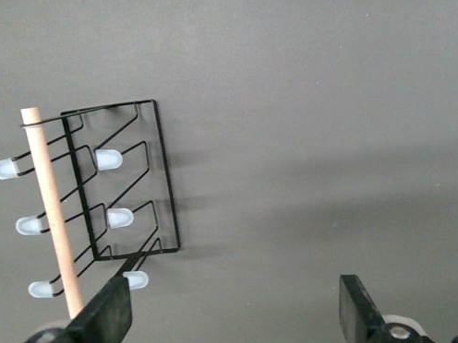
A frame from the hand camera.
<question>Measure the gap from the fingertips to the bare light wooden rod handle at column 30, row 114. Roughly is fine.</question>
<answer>Approximately 28cm.</answer>
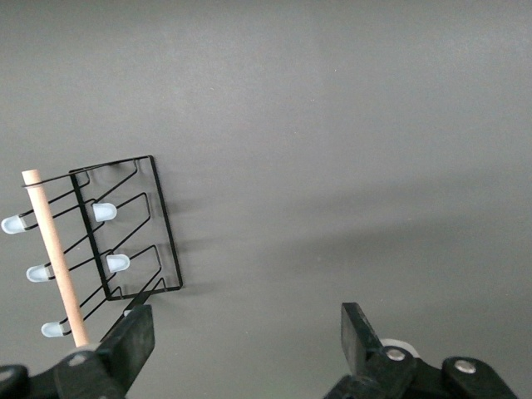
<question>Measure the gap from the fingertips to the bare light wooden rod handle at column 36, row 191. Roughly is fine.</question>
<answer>Approximately 30cm.</answer>
